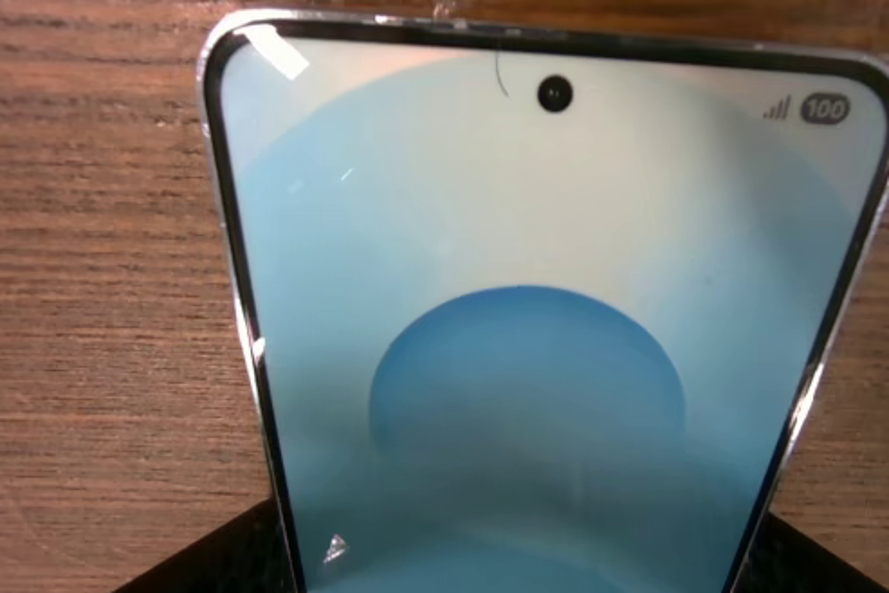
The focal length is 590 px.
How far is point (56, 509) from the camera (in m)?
0.094
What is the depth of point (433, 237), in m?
0.062
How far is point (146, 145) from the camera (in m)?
0.066
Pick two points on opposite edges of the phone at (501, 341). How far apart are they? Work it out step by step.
Real span ≈ 7.0 cm
Opposite edges: (238, 324), (821, 362)
Apparent span = √((821 - 238)² + (362 - 324)²) = 584 px
